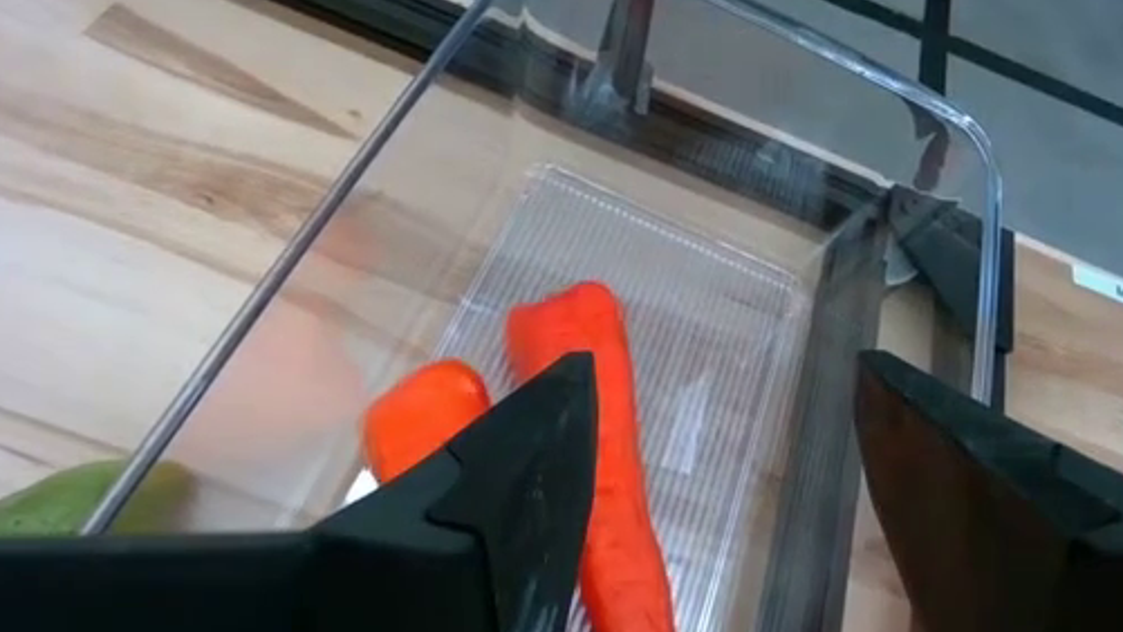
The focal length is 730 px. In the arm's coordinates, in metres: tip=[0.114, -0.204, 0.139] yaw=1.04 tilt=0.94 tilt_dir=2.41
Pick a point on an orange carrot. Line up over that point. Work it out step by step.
Orange carrot: at (438, 400)
Where the gripper would land: (570, 555)
Offset right in the image ≈ -0.046 m
Offset up in the image ≈ 0.030 m
Image right, in the arm's axes = (cos(yaw), sin(yaw)) = (cos(1.04), sin(1.04)) = (0.506, 0.862)
Image up, in the arm's axes = (-sin(yaw), cos(yaw)) = (-0.862, 0.506)
Move = offset right × image right + offset up × image up = -0.046 × (0.506, 0.862) + 0.030 × (-0.862, 0.506) = (-0.049, -0.024) m
Goal = tip + move = (0.114, -0.204) + (-0.049, -0.024) = (0.065, -0.228) m
Distance to move = √((-0.049)² + (-0.024)²) = 0.055 m
Lined up before moving (within 0.02 m)? 0.055 ≥ 0.02, so no
